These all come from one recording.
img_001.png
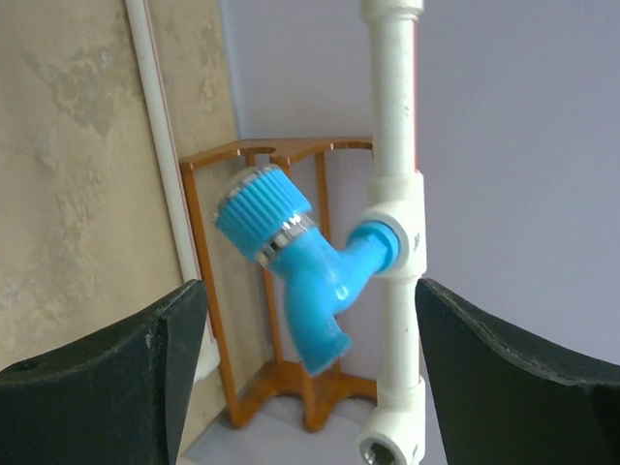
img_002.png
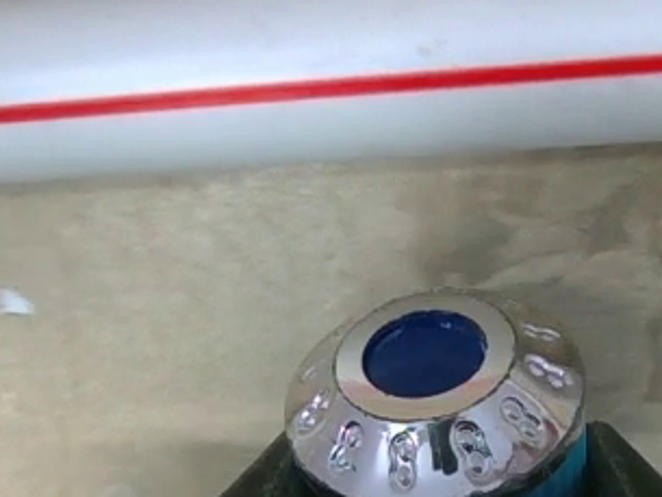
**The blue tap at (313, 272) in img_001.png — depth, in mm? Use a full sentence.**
The camera is separated from the blue tap at (313, 272) in img_001.png by 164mm.

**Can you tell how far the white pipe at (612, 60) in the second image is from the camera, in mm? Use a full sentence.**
The range from the camera to the white pipe at (612, 60) in the second image is 108mm.

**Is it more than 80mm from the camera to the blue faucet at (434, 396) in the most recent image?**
Yes

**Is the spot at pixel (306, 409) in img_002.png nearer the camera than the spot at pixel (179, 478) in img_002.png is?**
Yes

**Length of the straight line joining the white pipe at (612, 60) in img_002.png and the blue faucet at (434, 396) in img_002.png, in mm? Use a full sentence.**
Between the white pipe at (612, 60) in img_002.png and the blue faucet at (434, 396) in img_002.png, the distance is 44mm.

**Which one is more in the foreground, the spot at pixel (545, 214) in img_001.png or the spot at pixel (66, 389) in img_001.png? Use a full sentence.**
Checking the spot at pixel (545, 214) in img_001.png against the spot at pixel (66, 389) in img_001.png, the one with less depth is the spot at pixel (66, 389) in img_001.png.

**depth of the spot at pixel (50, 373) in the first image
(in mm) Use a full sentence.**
Seen from the camera, the spot at pixel (50, 373) in the first image lies at a depth of 65mm.

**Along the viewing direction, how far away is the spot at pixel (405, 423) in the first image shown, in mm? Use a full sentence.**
The spot at pixel (405, 423) in the first image shown appears at a camera distance of 271mm.

